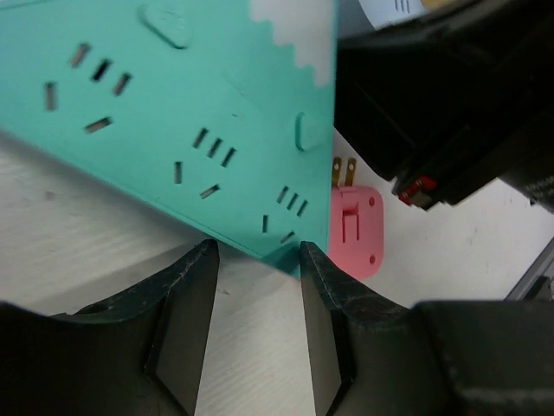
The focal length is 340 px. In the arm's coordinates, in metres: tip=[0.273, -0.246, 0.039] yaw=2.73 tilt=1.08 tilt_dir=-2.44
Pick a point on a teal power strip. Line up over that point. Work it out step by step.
Teal power strip: pixel (176, 100)
Going straight down, the gripper lands at: (258, 249)
Offset right in the image ≈ -0.045 m
Offset up in the image ≈ 0.051 m
Image right, in the arm's axes = (cos(yaw), sin(yaw)) = (cos(2.73), sin(2.73)) = (-0.916, 0.400)
Image up, in the arm's axes = (-sin(yaw), cos(yaw)) = (-0.400, -0.916)
Move = offset right × image right + offset up × image up = -0.045 × (-0.916, 0.400) + 0.051 × (-0.400, -0.916) = (0.021, -0.065) m
Goal = tip + move = (0.273, -0.246) + (0.021, -0.065) = (0.294, -0.311) m
Distance to move = √(0.021² + (-0.065)²) = 0.068 m
Lined up before the move (within 0.02 m)? 0.068 ≥ 0.02, so no
